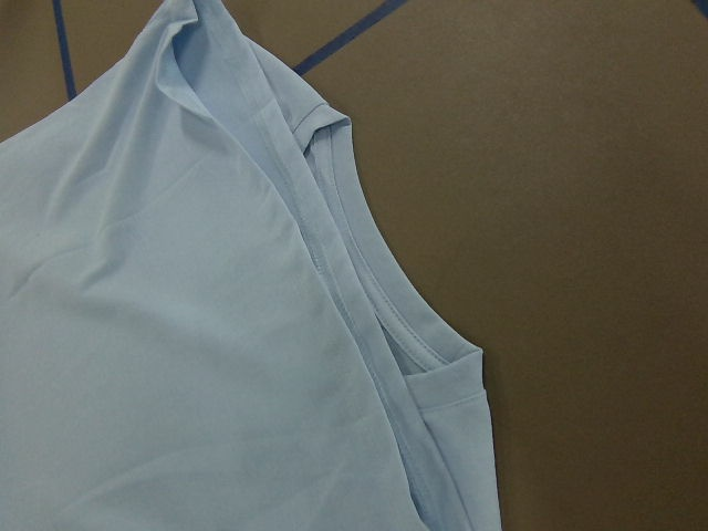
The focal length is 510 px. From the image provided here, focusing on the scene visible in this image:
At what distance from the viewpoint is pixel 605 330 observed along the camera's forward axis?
22.6 centimetres

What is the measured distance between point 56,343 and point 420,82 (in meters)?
0.313

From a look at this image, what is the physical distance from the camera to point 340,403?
0.267 m

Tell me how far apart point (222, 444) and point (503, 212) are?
0.201 metres

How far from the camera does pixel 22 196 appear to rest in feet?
1.436

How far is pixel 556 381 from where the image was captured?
22.9 centimetres

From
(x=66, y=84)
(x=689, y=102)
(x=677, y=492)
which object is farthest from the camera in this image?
(x=66, y=84)

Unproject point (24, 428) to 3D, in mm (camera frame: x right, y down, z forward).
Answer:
(-236, 118, 364)

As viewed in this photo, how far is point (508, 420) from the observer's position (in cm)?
23.3

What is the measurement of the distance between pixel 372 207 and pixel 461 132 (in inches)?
2.52

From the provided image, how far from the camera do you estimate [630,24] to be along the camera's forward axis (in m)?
0.256

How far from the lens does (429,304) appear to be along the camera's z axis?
0.263 metres

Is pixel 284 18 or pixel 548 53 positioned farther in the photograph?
pixel 284 18

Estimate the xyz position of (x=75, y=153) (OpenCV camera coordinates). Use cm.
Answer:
(-23.1, -9.1, 42.1)

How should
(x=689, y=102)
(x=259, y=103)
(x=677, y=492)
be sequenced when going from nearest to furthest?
(x=677, y=492) < (x=689, y=102) < (x=259, y=103)

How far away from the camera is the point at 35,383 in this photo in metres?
0.371

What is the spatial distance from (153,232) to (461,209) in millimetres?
218

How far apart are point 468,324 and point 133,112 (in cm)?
31.6

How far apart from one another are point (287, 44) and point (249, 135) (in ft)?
0.230

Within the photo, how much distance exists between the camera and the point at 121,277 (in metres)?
0.361

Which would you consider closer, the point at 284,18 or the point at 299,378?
the point at 299,378

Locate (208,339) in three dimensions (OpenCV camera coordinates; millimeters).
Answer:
(-90, 46, 313)
